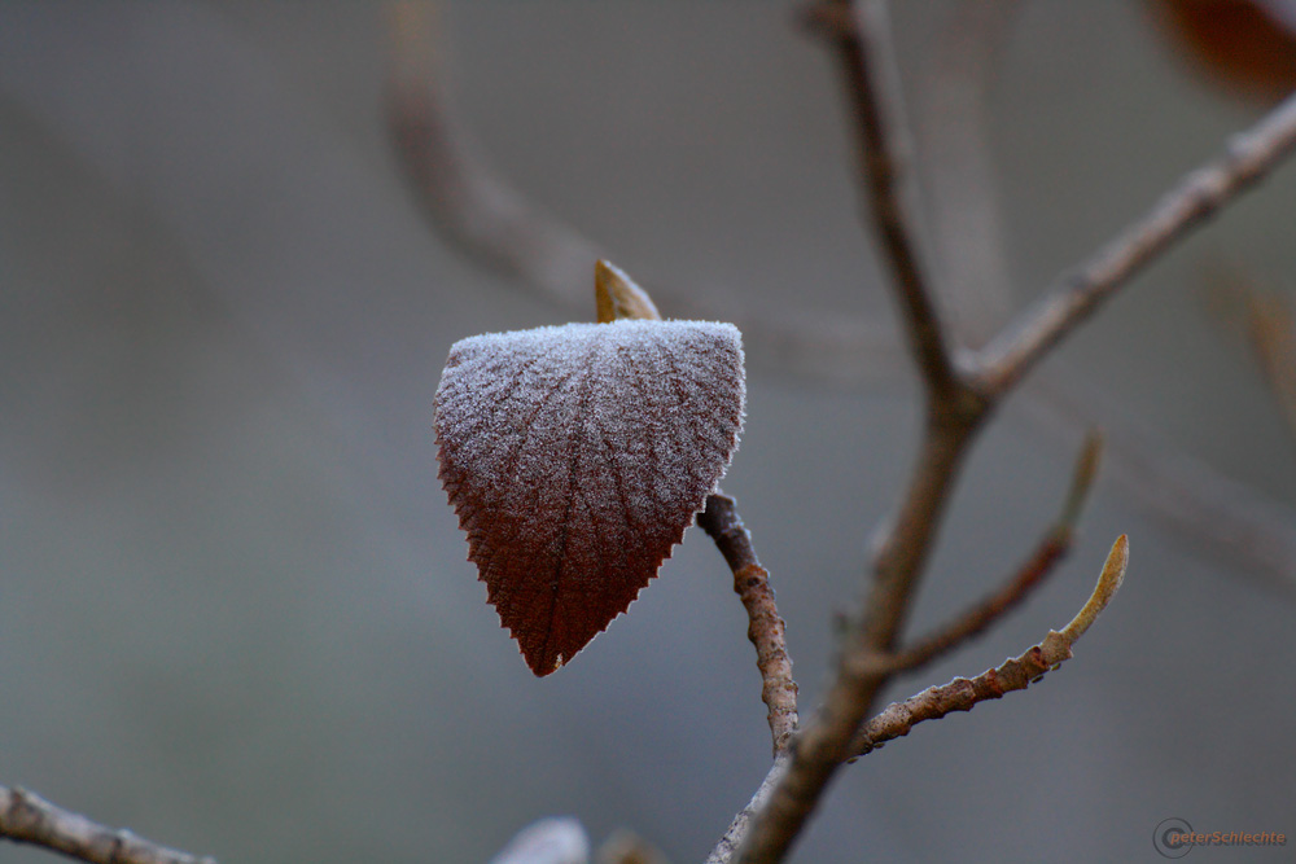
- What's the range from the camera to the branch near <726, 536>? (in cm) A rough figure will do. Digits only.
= 16
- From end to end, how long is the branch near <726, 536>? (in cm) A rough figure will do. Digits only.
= 6
